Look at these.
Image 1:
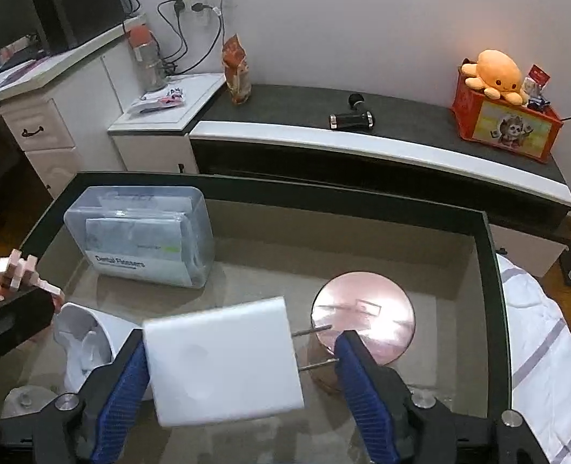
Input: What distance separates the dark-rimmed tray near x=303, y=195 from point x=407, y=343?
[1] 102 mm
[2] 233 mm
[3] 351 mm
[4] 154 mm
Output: [1]
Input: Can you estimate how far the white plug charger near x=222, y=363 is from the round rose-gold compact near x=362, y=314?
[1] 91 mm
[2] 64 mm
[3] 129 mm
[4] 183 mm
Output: [2]
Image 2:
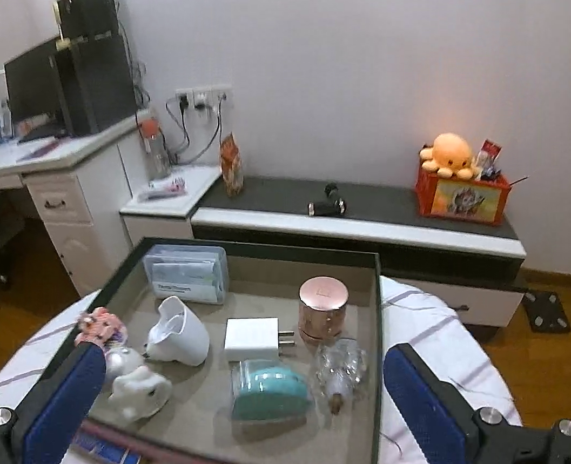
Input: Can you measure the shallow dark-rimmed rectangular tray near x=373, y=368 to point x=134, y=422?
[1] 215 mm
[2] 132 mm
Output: [1]
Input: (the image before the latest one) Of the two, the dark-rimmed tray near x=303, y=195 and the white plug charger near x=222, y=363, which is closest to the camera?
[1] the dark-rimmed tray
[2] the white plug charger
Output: [2]
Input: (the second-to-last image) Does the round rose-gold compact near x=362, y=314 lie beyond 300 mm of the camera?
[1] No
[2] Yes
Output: [1]
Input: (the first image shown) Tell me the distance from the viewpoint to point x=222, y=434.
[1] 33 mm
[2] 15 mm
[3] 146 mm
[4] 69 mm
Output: [3]
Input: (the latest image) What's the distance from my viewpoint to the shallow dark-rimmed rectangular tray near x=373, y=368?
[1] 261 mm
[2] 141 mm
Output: [1]
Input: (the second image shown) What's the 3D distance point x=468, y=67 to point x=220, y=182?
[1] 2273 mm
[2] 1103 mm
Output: [2]
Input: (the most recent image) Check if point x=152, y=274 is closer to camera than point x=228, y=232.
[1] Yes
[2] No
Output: [1]
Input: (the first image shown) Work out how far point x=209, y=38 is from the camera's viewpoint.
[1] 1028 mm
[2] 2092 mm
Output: [1]
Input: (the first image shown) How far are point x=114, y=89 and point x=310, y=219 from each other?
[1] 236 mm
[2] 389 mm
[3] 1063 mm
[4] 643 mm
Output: [3]
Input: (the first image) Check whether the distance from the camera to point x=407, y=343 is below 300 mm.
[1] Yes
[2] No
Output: [1]
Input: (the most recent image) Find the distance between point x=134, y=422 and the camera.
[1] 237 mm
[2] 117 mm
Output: [1]
